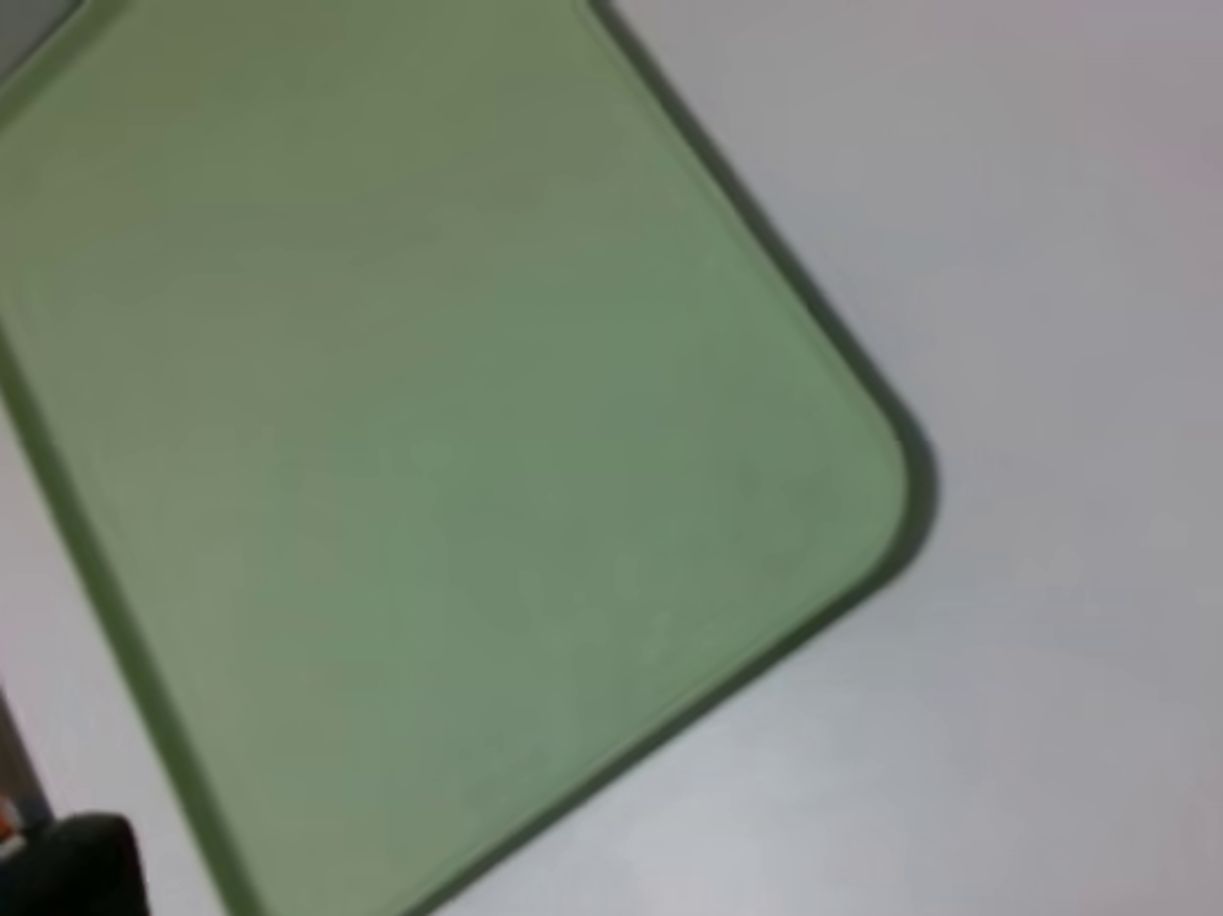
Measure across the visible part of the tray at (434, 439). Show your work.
Actual span ≈ 27.1 cm
Opposite edges: (83, 582), (699, 137)
Span in the image = √((699 - 83)² + (582 - 137)²) = 760 px
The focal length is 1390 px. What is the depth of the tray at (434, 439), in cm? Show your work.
Depth = focal length × actual span / span in the image = 1390 × 27.1 / 760 = 49.6 cm
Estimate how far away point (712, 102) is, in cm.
45.1
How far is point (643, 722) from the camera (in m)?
0.424
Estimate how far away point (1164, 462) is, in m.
0.382
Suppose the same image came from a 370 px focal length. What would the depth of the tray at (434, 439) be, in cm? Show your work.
Depth = focal length × actual span / span in the image = 370 × 27.1 / 760 = 13.2 cm
